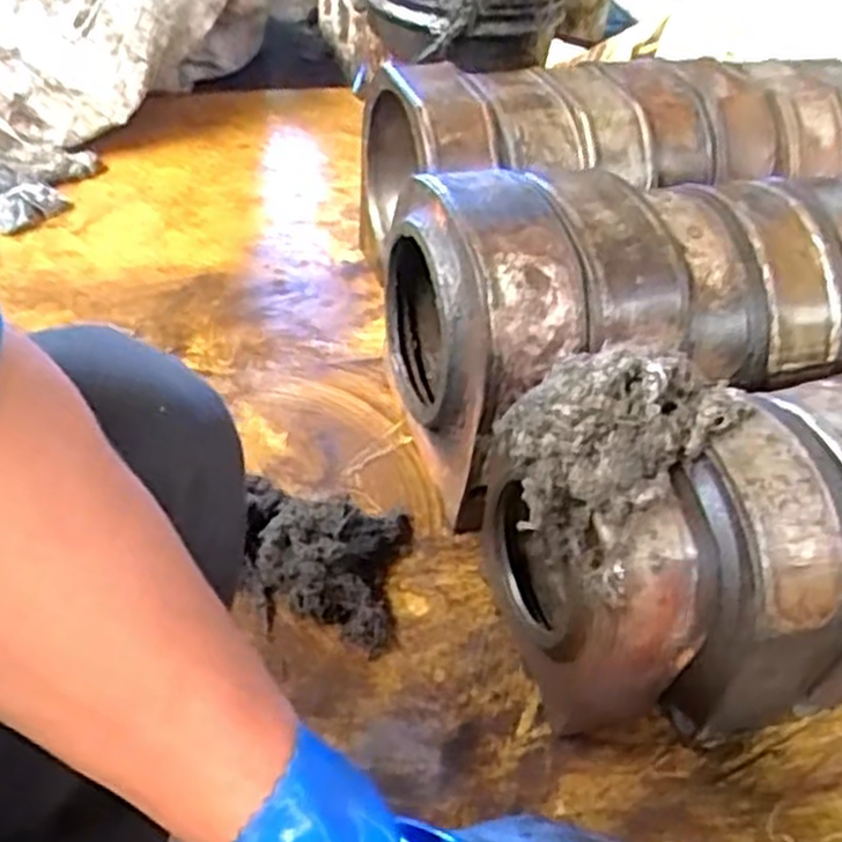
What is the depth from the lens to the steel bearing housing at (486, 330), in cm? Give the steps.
Opposite edges: (445, 173), (474, 528)
Real span across the view ≈ 36.8 cm
Span in pixels = √((474 - 445)² + (528 - 173)²) = 356 px
Focal length ≈ 870 px
Depth = focal length × real span / span in pixels = 870 × 36.8 / 356 = 89.9 cm
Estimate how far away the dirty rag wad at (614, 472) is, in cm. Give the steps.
Opposite edges: (691, 362), (546, 561)
Real span across the view ≈ 19.0 cm
Span in pixels = √((691 - 546)² + (561 - 362)²) = 246 px
Depth = focal length × real span / span in pixels = 870 × 19.0 / 246 = 67.2 cm
